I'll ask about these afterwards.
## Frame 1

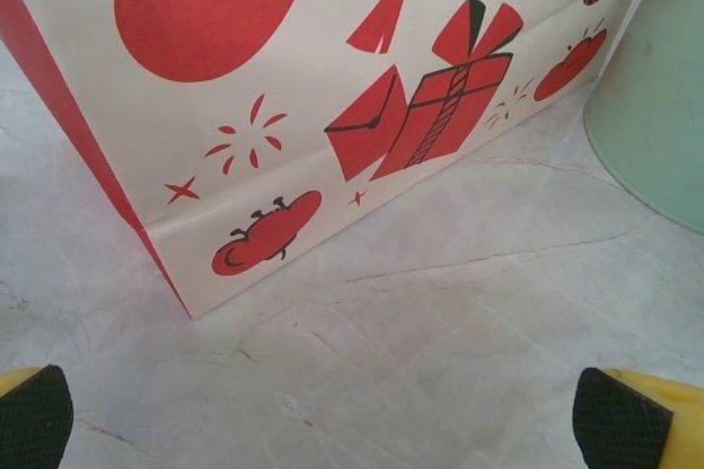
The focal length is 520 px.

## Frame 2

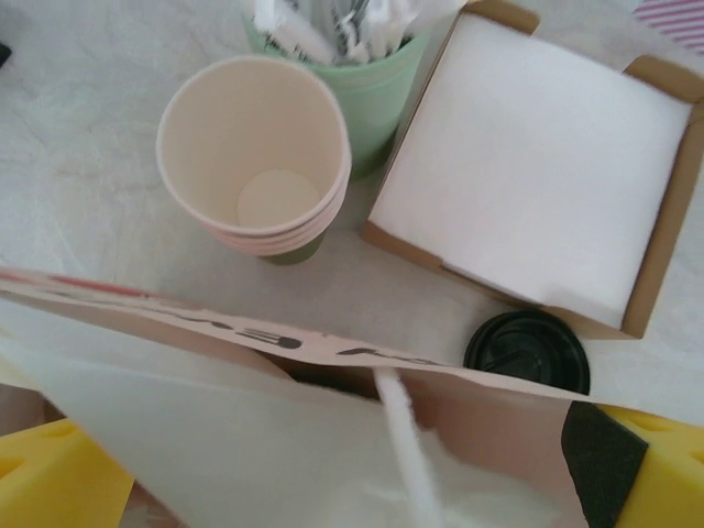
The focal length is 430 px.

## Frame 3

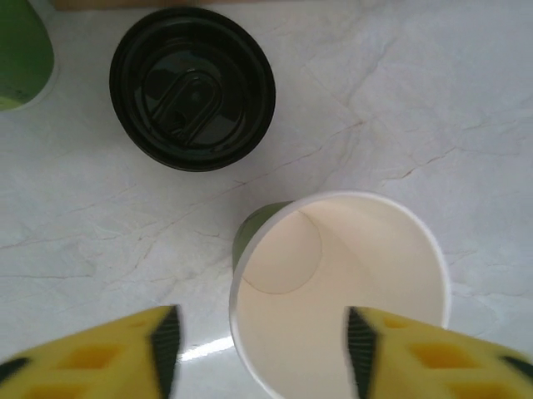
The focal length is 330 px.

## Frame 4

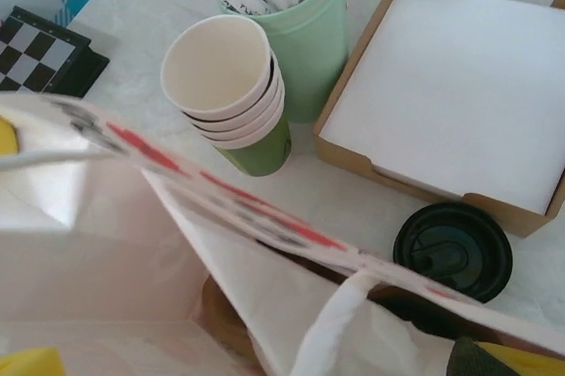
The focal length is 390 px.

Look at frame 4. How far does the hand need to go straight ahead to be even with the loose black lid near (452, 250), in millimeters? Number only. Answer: 223
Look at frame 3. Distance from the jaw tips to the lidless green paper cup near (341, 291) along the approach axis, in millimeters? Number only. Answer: 93
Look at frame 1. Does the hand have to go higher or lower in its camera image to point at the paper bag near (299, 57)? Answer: up
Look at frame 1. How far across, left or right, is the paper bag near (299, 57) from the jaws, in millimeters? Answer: left 5
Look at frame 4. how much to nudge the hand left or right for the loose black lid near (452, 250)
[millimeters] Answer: right 170
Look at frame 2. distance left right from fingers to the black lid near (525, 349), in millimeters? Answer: right 132
